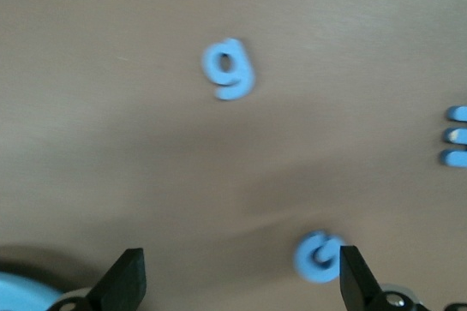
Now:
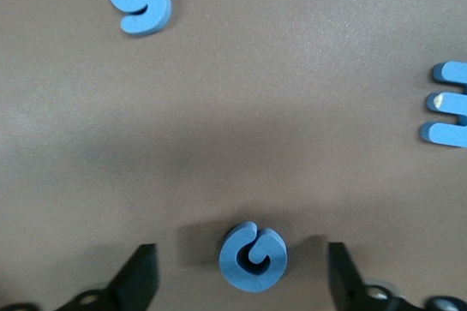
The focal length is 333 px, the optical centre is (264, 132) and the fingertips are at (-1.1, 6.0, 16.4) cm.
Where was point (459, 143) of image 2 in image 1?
out of view
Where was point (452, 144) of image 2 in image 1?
[464, 166]
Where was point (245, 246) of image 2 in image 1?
[313, 249]
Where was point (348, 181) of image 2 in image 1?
[388, 197]
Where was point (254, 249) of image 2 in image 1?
[321, 251]
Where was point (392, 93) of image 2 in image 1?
[419, 130]
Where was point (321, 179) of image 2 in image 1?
[368, 196]
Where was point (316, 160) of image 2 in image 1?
[363, 183]
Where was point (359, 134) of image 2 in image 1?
[395, 161]
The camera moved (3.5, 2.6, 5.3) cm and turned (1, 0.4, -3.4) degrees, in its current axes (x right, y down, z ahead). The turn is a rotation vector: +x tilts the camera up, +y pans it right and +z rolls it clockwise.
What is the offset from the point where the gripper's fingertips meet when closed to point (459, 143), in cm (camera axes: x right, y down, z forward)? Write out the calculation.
Match in image 1: out of view, so can't triangulate
Estimated depth ≈ 14.7 cm
Right of the camera = (x − centre x) × depth / focal length = (459 − 264) × 14.7 / 333 = 8.6 cm
Down from the camera = (y − centre y) × depth / focal length = (143 − 132) × 14.7 / 333 = 0.5 cm
Offset = (right, down, depth) − fingertips = (8.6, 0.5, 14.7) − (-1.1, 6.0, 16.4) = (9.7, -5.5, -1.7) cm
If I closed now, would that point be between the fingertips? no
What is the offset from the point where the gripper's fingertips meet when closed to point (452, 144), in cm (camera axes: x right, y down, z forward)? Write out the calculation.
Match in image 1: (464, 166)
Lens distortion: small
Corrected for the turn = (464, 166) rotated by (-1, -0.4, 3.4) degrees = (459, 183)
Shift in y = 183 − 144 = 39 px
Pixels from centre = 183 − 132 = 51 px
Depth = (focal length × move down − pixels from centre × move ahead) / shift = (333 × 2.6 − 51 × 5.3) / 39 = (865.8 − 270.3) / 39 = 595.5 / 39 = 15.3 cm
Right of the camera = (x − centre x) × depth / focal length = (452 − 264) × 15.3 / 333 = 8.6 cm
Down from the camera = (y − centre y) × depth / focal length = (144 − 132) × 15.3 / 333 = 0.6 cm
Offset = (right, down, depth) − fingertips = (8.6, 0.6, 15.3) − (-1.1, 6.0, 16.4) = (9.7, -5.4, -1.1) cm
If I closed now, would that point be between the fingertips? no
